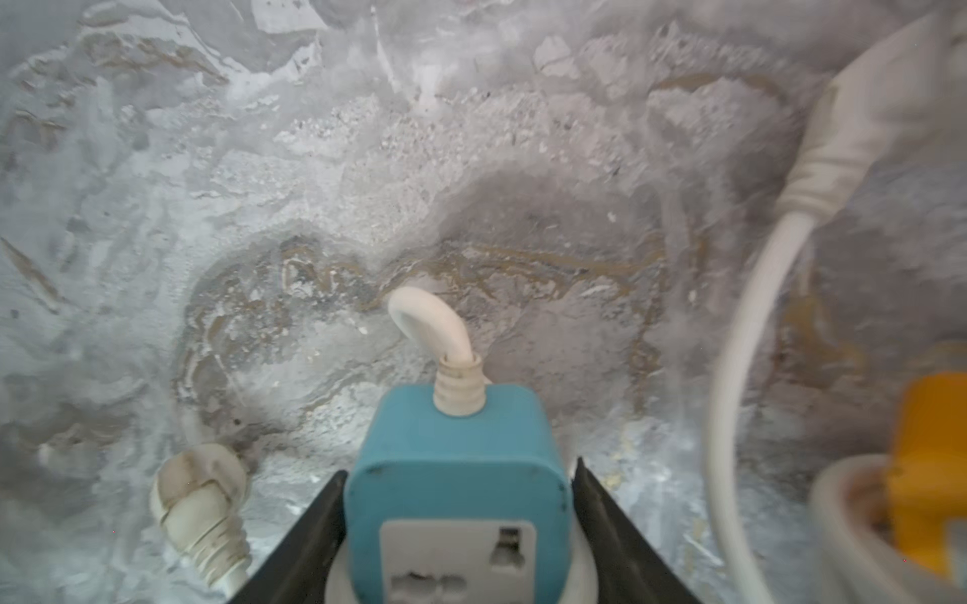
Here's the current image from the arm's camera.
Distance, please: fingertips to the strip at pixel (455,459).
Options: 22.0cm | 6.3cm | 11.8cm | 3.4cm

3.4cm

